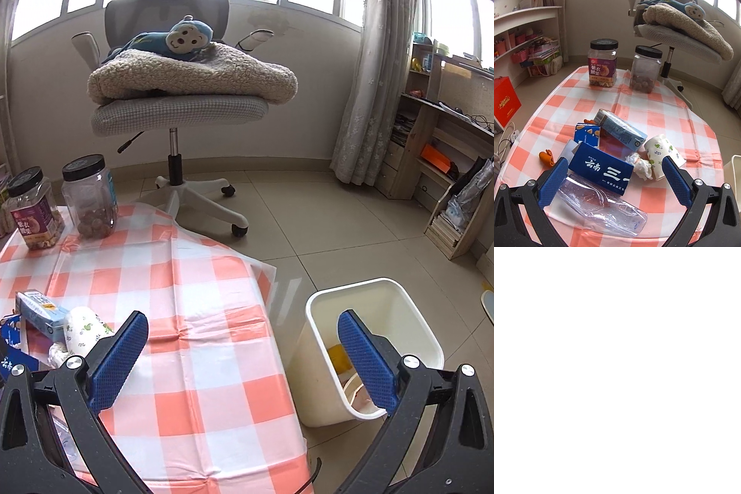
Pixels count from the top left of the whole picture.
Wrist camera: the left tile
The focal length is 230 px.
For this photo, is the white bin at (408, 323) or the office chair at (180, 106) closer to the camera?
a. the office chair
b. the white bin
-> b.
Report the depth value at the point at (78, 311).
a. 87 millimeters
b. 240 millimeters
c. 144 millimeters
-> b.
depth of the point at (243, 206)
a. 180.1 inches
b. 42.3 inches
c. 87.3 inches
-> b.
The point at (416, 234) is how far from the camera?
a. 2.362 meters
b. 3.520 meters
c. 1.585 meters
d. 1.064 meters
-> d.
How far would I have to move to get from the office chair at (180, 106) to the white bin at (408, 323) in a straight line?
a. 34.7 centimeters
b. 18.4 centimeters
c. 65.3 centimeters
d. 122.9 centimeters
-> c.
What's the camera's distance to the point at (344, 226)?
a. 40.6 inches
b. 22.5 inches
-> a.
